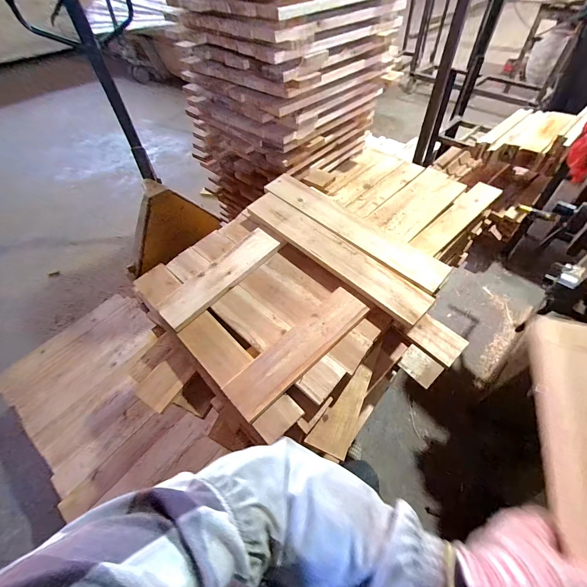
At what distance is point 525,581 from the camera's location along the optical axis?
25.3cm

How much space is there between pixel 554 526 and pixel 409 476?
98.8cm

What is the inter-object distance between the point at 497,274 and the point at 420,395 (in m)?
0.947

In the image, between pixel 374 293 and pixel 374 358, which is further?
pixel 374 358

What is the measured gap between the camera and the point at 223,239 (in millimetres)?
753

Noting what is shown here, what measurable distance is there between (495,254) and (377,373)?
1677mm

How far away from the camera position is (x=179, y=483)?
0.897 feet

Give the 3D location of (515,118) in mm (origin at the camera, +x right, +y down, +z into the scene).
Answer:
(1200, -942, 1617)

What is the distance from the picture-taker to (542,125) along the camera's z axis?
148.3 centimetres

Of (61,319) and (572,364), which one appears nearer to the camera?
(572,364)

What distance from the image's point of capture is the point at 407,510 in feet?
1.012

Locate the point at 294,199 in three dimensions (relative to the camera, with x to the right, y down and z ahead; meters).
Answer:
(0.002, -0.241, 0.770)

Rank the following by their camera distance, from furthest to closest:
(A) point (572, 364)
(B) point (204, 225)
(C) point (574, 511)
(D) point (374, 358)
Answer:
(B) point (204, 225)
(D) point (374, 358)
(A) point (572, 364)
(C) point (574, 511)

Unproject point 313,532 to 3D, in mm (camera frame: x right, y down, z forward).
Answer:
(20, 231, 289)

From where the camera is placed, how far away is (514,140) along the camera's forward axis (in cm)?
145.5

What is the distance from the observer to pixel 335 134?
3.378 feet

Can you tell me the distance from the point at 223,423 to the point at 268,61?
0.802 m

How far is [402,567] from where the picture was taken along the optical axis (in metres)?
0.268

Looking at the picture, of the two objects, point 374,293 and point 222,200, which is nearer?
point 374,293

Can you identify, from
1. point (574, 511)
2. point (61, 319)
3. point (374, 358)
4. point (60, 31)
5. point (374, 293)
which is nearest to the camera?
point (574, 511)

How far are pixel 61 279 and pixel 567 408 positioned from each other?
106.88 inches

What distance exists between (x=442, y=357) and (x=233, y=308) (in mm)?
473

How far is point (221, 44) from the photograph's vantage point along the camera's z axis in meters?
0.785
